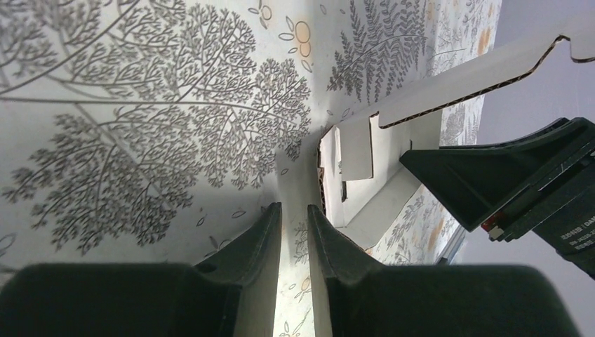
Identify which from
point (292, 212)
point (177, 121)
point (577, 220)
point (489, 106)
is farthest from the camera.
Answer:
point (489, 106)

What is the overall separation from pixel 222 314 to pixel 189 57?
8.4 cm

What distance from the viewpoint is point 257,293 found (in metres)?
0.08

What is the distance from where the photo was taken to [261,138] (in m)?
0.14

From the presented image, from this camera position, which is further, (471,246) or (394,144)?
(471,246)

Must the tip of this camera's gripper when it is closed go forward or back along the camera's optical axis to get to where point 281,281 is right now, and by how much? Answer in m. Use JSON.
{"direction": "forward", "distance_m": 0.021}

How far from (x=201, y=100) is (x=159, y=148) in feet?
0.08

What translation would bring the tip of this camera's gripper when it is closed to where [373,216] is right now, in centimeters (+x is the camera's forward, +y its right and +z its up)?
(7.2, 5.7, -1.4)

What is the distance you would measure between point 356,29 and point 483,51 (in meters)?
0.41

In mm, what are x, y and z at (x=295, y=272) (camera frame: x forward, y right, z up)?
(179, -2, -60)

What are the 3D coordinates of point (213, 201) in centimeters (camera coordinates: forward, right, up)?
(12.2, -3.5, -1.2)

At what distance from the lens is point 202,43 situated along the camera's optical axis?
0.343 feet

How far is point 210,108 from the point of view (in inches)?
4.43

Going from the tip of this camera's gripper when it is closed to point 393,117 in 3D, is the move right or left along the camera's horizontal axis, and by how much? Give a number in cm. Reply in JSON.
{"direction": "right", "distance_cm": 5.1}

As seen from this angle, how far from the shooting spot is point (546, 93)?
552mm

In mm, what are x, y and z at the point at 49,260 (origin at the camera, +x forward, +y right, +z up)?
(82, -69, -25)

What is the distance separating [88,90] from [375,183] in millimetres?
196

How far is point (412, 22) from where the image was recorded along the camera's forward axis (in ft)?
0.79

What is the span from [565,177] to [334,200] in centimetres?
15.7

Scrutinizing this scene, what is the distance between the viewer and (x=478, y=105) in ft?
1.77

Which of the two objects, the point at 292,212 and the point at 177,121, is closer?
the point at 177,121

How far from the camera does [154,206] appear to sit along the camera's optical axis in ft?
0.34

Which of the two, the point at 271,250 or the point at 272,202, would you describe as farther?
the point at 272,202

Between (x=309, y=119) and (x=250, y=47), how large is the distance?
0.168 feet

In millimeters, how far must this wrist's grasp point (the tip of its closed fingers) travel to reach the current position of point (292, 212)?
16

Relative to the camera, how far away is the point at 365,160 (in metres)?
0.18

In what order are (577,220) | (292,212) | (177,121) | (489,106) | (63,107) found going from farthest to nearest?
1. (489,106)
2. (577,220)
3. (292,212)
4. (177,121)
5. (63,107)
